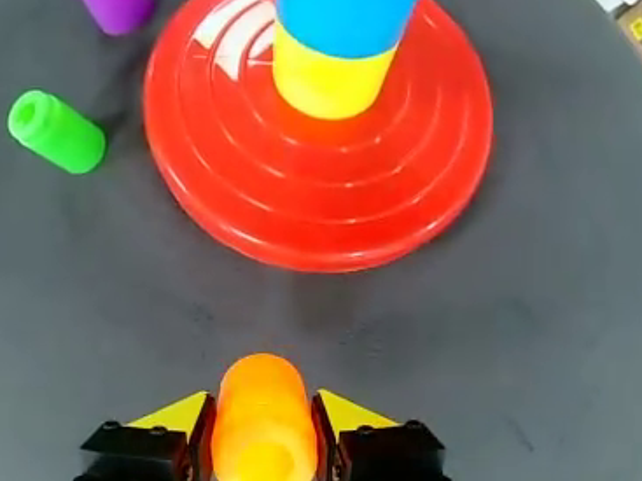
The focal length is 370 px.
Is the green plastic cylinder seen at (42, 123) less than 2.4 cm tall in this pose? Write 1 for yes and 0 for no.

0

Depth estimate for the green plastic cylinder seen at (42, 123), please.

12.0 cm

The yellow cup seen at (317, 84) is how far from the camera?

11.9 cm

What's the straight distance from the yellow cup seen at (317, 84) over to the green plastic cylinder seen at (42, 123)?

10.9 cm

